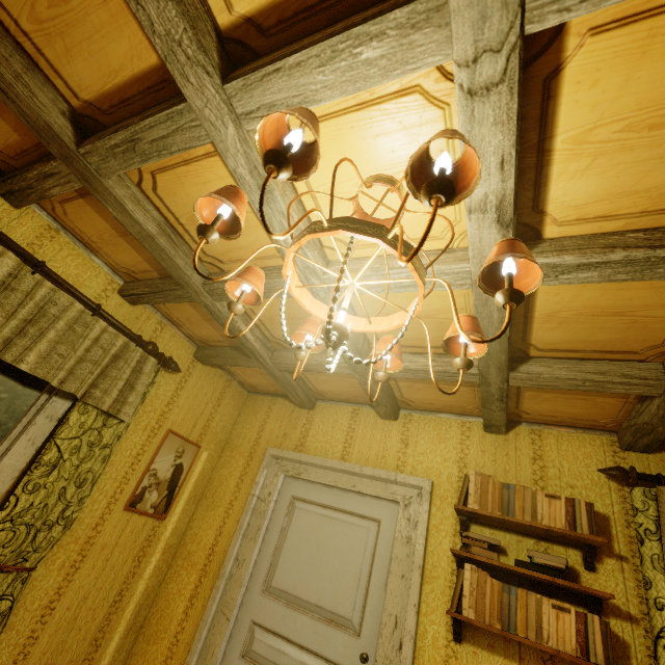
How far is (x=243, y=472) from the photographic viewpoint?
3162 millimetres

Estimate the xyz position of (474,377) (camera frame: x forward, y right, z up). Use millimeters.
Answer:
(2037, 869, -277)

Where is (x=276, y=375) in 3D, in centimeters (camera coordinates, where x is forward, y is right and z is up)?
(285, -48, -37)

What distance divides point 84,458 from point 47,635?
1096 mm

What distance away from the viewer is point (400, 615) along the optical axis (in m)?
2.12

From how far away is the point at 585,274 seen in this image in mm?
1252

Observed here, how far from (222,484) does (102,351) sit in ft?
5.59

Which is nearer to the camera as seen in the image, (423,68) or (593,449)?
(423,68)

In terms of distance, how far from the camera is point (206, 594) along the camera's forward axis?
103 inches

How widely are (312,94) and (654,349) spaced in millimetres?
1898

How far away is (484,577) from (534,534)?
48cm

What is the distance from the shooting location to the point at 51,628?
2.11 metres

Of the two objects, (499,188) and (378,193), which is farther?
(378,193)

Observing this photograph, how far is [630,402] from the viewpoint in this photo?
199 cm

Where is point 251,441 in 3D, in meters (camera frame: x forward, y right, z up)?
(3.34, -0.81, -1.09)

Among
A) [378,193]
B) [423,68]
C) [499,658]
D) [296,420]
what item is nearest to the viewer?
[423,68]

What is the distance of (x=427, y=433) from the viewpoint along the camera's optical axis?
2758 mm

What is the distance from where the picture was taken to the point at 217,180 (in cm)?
151

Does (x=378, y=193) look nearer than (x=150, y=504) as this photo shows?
Yes

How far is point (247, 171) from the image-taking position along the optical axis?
1287 millimetres

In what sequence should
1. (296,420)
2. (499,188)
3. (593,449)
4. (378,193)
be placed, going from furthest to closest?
(296,420) > (593,449) > (378,193) > (499,188)

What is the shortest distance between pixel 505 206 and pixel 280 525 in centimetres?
283

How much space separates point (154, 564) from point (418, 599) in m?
2.12
